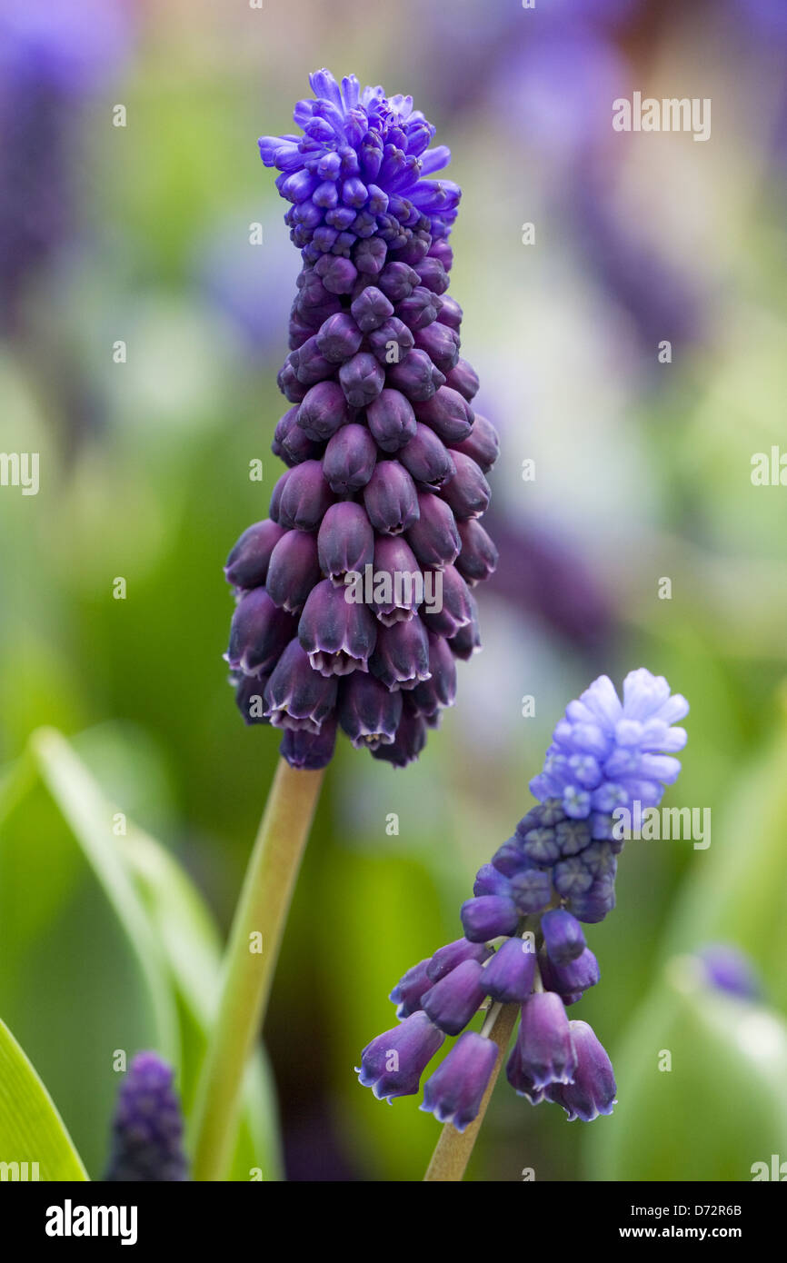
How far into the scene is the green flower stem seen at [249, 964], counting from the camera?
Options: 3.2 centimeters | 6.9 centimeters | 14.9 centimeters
14.9 centimeters
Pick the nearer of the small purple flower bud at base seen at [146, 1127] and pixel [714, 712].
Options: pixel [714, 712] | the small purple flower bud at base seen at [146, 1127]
the small purple flower bud at base seen at [146, 1127]
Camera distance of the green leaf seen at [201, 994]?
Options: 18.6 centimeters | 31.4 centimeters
18.6 centimeters
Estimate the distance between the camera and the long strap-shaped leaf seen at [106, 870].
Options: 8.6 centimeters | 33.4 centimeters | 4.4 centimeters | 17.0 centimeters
17.0 centimeters
